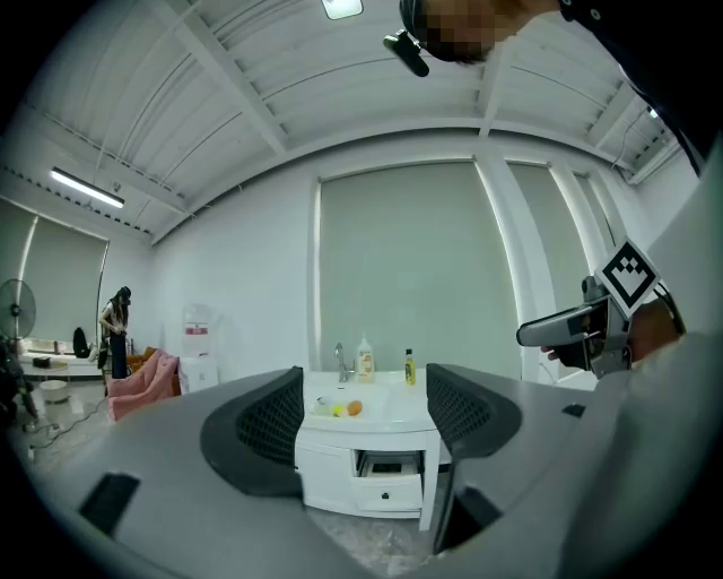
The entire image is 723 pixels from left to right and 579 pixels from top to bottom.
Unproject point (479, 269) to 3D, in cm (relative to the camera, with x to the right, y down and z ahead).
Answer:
(88.0, -12.7, 116.0)

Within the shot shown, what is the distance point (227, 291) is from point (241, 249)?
421 mm

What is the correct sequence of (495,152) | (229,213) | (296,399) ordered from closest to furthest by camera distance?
1. (296,399)
2. (495,152)
3. (229,213)

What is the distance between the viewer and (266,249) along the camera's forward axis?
1352mm

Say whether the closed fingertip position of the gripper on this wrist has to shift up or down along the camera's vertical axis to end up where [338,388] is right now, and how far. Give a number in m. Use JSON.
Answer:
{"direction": "down", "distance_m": 0.552}

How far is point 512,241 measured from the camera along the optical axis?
1.10 metres

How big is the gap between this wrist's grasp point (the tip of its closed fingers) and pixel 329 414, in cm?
97.5

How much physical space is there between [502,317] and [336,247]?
142.2 cm

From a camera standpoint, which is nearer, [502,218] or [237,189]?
[502,218]

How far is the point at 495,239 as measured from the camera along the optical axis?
1.18m

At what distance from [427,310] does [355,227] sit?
34.68 inches

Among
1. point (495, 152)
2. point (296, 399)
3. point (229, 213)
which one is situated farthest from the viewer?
point (229, 213)

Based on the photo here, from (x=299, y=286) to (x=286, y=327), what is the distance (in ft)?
1.04

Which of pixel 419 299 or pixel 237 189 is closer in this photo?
pixel 419 299

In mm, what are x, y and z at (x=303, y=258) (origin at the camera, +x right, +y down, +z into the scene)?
(-469, -214, 1256)

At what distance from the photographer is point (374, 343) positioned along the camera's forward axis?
1187 mm

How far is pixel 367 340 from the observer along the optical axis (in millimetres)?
1197

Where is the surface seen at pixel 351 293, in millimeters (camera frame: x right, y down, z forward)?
(-96, 55, 1286)

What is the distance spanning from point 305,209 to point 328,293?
749 millimetres

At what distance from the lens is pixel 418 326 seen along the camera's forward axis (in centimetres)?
116.1

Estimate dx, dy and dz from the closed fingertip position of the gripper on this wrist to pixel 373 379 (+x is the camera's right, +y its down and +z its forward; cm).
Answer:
(4.4, 49.2, 81.3)

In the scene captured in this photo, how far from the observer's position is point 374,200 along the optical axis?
141.9cm

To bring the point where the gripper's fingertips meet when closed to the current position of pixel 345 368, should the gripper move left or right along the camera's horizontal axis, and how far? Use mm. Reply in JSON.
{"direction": "left", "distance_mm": 128}

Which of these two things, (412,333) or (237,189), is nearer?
(412,333)

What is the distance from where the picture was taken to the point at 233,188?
161.1 cm

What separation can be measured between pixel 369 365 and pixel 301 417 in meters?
0.95

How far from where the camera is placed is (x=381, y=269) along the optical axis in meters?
1.28
